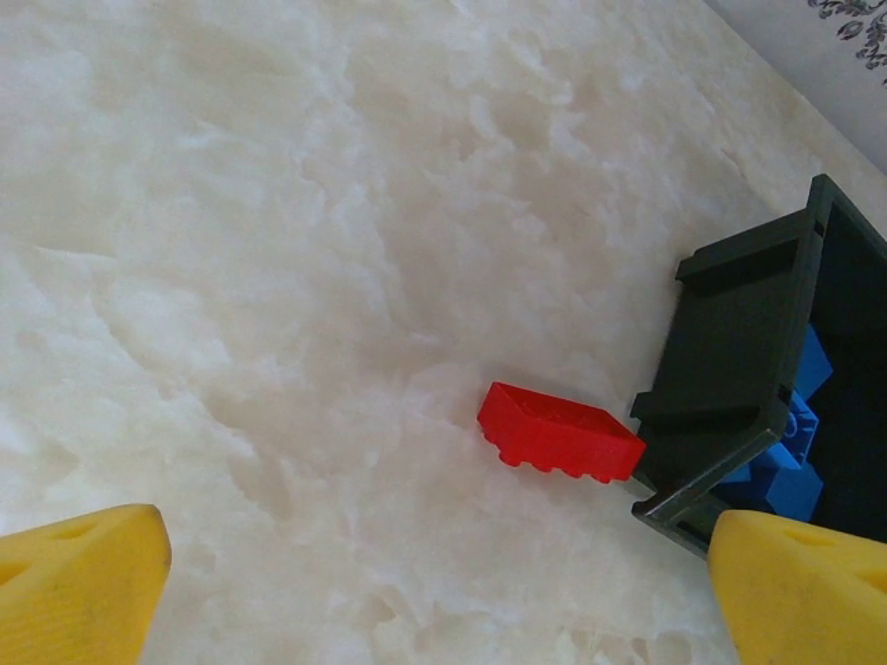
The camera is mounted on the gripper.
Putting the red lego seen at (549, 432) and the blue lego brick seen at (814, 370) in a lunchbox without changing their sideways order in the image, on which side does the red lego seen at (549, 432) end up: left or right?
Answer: Left.
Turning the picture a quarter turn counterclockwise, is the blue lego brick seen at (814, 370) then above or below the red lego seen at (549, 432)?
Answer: Above.
